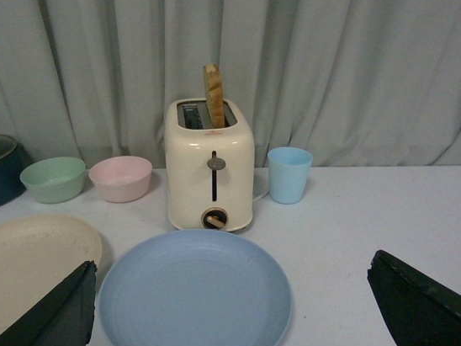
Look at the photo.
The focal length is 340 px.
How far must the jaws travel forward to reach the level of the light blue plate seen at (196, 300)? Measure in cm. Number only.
21.0
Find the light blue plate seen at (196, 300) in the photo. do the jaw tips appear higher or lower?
higher
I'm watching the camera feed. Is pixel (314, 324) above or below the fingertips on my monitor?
below
